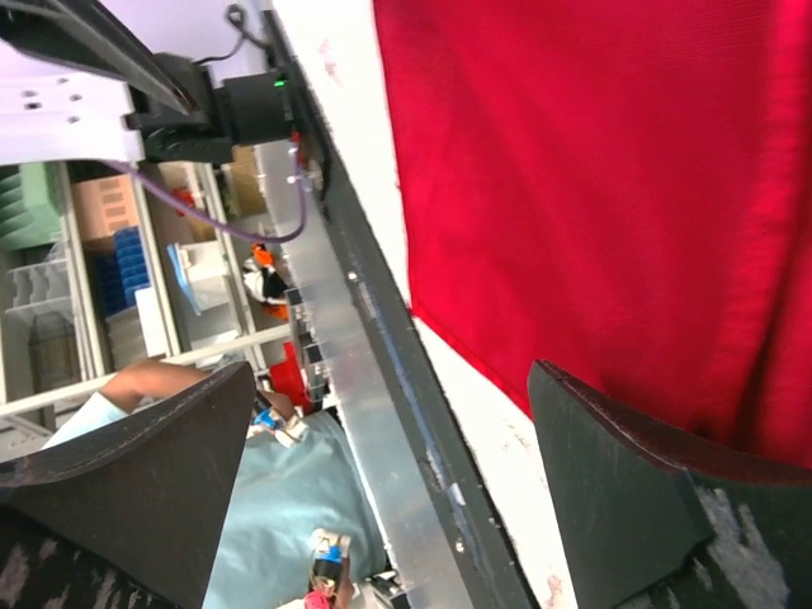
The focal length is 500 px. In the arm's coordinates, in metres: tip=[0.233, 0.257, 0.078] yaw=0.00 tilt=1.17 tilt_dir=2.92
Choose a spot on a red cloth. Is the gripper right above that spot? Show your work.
Red cloth: at (604, 155)
Spot straight below the gripper: (565, 316)
Error right in the picture ≈ 0.002 m
Error up in the picture ≈ 0.057 m
Picture right, in the arm's axes = (cos(yaw), sin(yaw)) = (cos(0.00), sin(0.00)) = (1.000, 0.000)
Picture up, in the arm's axes = (-sin(yaw), cos(yaw)) = (0.000, 1.000)
Move = error right × picture right + error up × picture up = 0.002 × (1.000, 0.000) + 0.057 × (0.000, 1.000) = (0.002, 0.057) m
Target = tip + move = (0.233, 0.257) + (0.002, 0.057) = (0.235, 0.314) m
Distance to move = √(0.002² + 0.057²) = 0.057 m
Lined up (within 0.02 m)? 0.057 ≥ 0.02, so no
